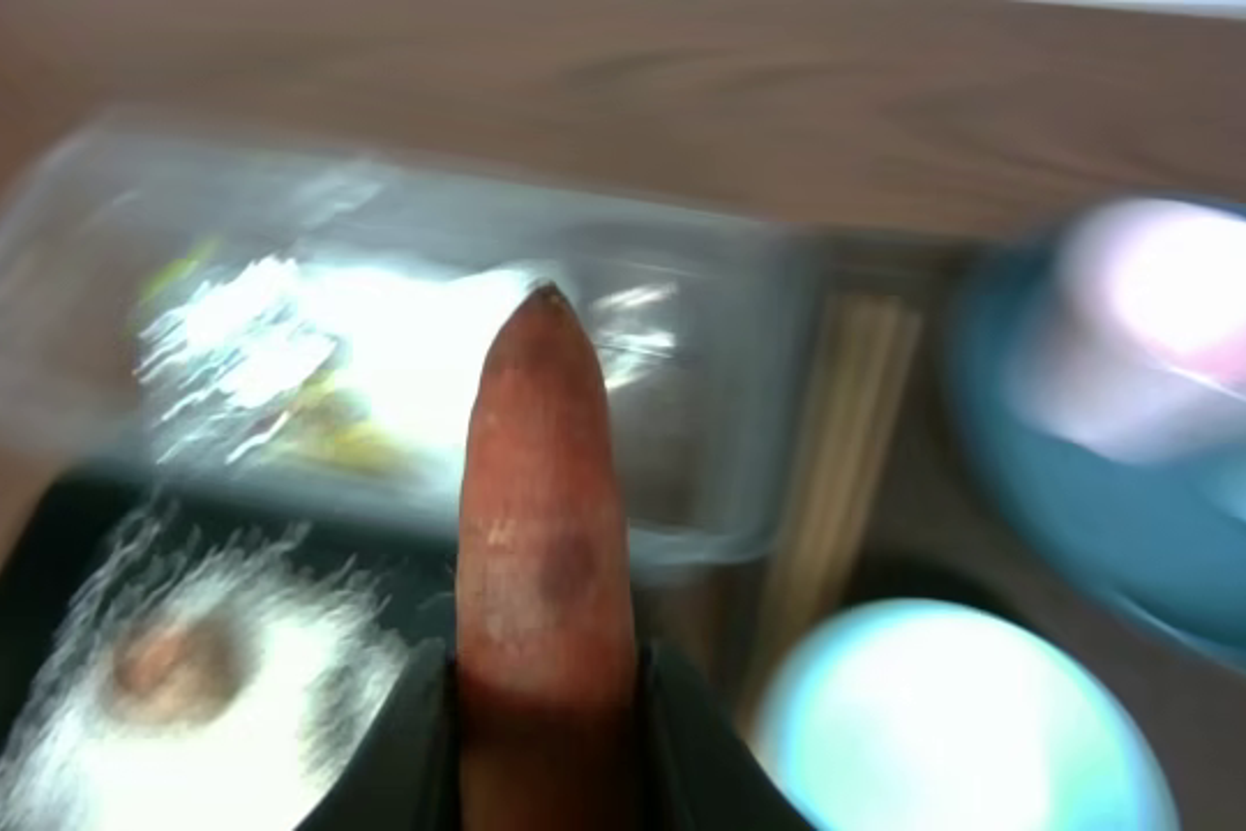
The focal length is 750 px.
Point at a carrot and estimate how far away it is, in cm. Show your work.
Position in the image: (548, 654)
Opposite edges: (460, 559), (626, 559)
Span in the image = 626 - 460 = 166 px
Physical span ~ 2.0 cm
Depth = focal length * physical span / span in the image = 750 * 2.0 / 166 = 9.0 cm
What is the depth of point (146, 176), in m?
0.436
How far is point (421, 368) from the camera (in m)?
0.353
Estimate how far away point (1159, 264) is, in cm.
28.4
